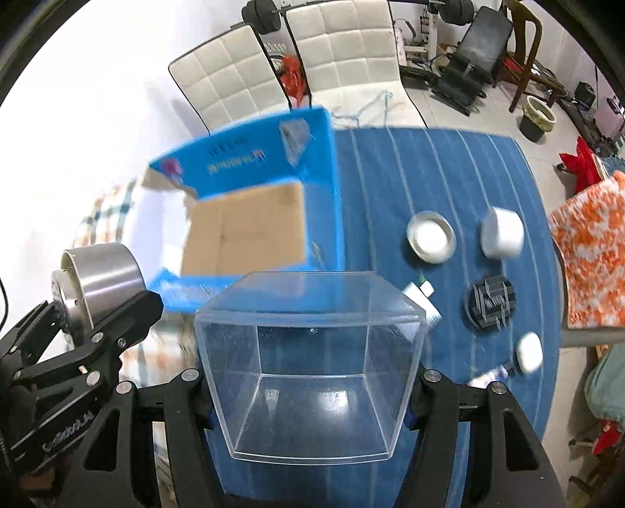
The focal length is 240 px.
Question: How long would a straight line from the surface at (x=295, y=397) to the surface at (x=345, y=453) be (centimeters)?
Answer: 4.3

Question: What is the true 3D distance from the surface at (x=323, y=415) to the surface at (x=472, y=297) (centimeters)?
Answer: 24.0

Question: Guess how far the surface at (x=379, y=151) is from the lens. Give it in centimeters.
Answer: 33.4

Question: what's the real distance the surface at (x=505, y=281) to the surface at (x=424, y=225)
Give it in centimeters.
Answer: 13.2

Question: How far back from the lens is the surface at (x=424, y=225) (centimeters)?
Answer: 27.5

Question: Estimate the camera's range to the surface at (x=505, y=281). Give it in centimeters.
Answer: 22.7

